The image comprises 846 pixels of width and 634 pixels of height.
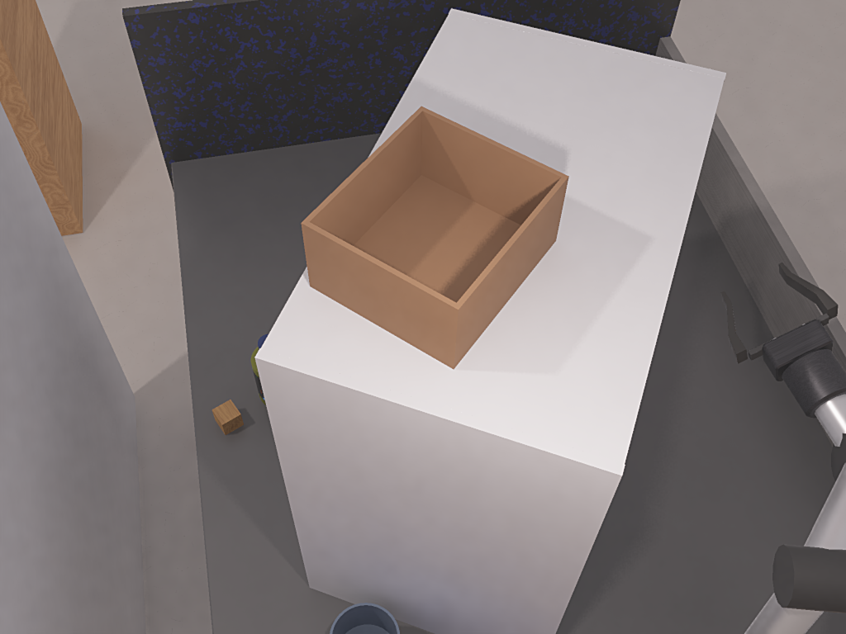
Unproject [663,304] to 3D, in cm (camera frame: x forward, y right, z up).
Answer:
(82.2, 21.2, 1.1)

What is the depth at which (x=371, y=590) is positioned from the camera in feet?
3.775

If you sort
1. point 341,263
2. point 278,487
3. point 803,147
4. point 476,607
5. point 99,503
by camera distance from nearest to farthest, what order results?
point 341,263
point 476,607
point 278,487
point 99,503
point 803,147

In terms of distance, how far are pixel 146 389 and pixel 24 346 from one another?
2.909ft

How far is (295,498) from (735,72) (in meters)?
2.555

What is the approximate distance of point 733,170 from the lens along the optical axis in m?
1.517

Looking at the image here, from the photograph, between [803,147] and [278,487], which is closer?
[278,487]

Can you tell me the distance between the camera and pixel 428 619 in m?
1.161

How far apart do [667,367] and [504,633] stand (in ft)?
1.743

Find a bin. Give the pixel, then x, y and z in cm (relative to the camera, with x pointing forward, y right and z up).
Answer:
(434,234), at (86.2, 1.0, 7.7)

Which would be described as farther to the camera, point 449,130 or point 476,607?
point 476,607

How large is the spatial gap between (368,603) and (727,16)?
274.4cm

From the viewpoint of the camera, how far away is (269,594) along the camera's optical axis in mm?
1223

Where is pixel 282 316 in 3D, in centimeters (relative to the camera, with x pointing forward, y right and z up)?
(80.8, -12.2, 0.0)

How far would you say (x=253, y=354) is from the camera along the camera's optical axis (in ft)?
4.360

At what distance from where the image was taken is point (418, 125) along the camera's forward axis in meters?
0.847

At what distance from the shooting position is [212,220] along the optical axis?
1.604 meters

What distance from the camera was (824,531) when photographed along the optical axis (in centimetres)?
84.7
